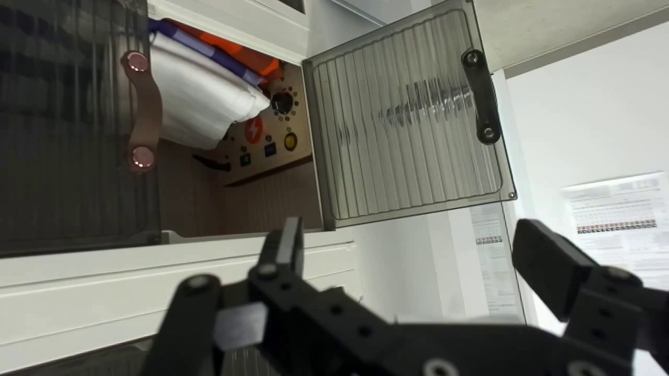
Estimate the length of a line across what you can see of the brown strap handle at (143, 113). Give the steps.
Actual size ≈ 9.4 cm
Edges: (139, 52), (148, 170)
Size in pixels = sqrt((148 - 139)^2 + (170 - 52)^2) = 118 px
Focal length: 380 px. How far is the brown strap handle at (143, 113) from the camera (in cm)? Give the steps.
Distance = focal length * actual size / size in pixels = 380 * 9.4 / 118 = 30.3 cm
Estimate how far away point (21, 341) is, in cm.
21.4
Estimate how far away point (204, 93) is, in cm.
42.4
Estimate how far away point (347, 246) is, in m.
0.442
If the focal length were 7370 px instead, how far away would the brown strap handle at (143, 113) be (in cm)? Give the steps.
Distance = focal length * actual size / size in pixels = 7370 * 9.4 / 118 = 587.1 cm
